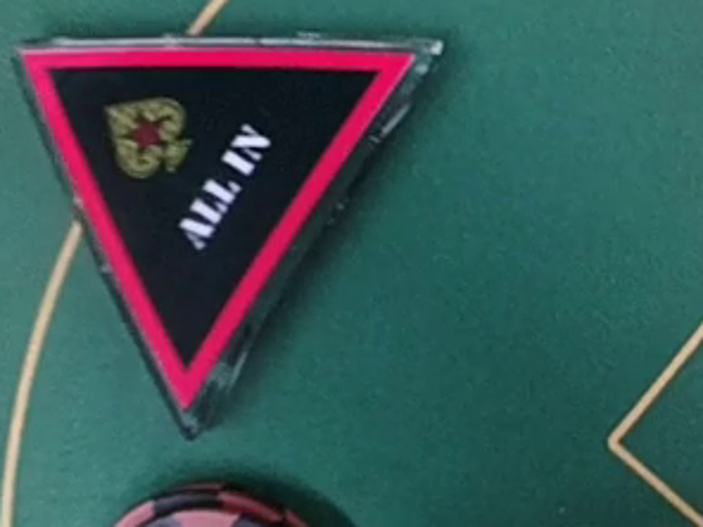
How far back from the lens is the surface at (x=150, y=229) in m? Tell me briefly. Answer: About 0.116 metres.
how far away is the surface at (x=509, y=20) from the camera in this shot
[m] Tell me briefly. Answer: Somewhere near 0.126 metres.
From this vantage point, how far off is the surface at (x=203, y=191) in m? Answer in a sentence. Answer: It's about 0.116 metres away.
